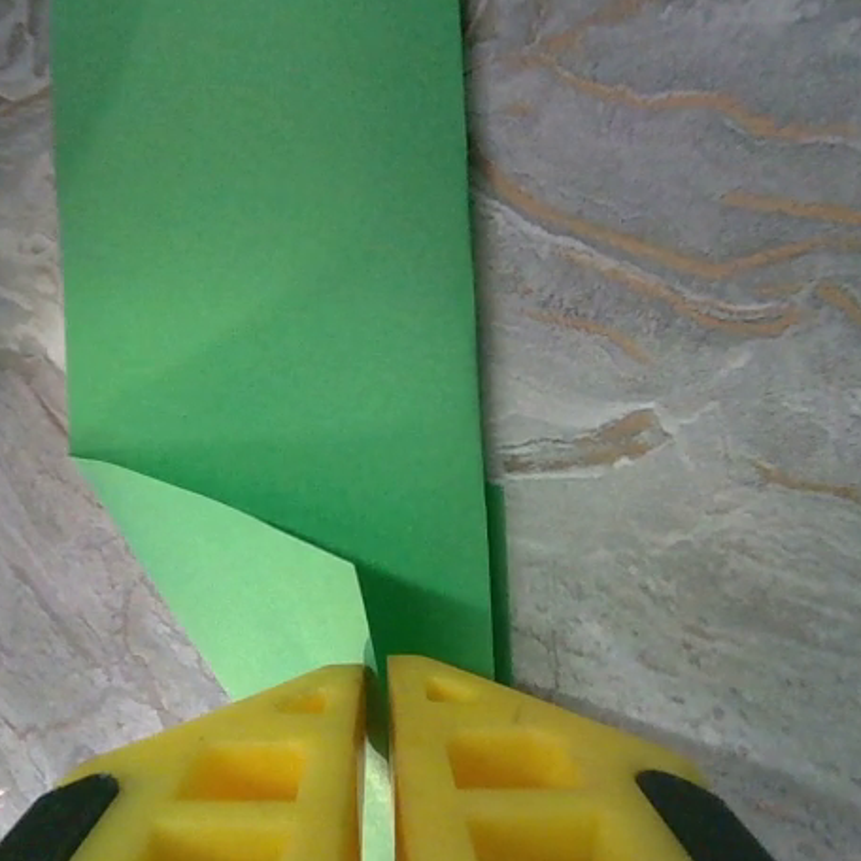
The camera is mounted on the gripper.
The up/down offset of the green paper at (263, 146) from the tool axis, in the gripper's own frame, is 6.0 centimeters up.
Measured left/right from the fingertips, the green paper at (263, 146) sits 1.9 centimeters to the left.
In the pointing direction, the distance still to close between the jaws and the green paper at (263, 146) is 6.5 centimeters.
